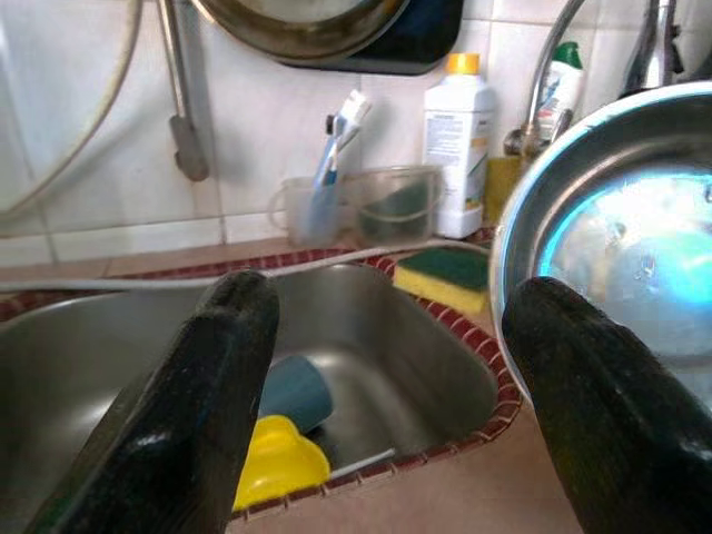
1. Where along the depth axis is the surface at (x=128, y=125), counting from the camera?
I'd estimate 483 millimetres.
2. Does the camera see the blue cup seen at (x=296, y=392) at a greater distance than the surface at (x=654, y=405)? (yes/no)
yes
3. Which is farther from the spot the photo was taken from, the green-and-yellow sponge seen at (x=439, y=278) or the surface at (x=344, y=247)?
The farther one is the surface at (x=344, y=247).
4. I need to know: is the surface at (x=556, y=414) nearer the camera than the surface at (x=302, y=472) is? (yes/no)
yes
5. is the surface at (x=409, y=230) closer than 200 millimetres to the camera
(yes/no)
no
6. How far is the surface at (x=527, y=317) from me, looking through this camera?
I'd say 96 millimetres.
